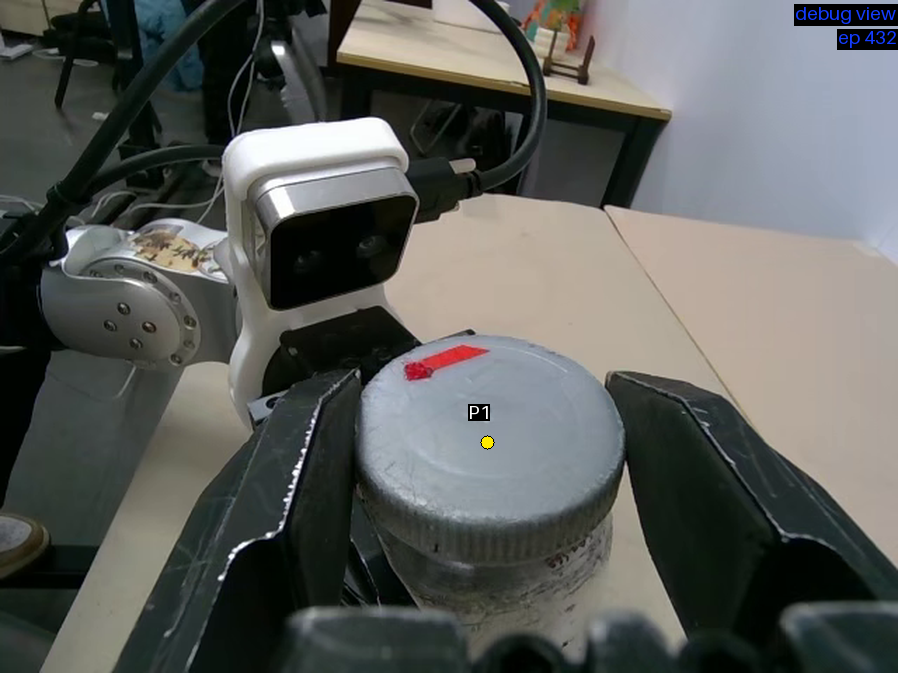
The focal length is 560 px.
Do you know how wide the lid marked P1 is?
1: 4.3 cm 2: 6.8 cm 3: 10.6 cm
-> 1
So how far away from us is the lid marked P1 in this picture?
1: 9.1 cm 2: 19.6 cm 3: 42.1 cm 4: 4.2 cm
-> 1
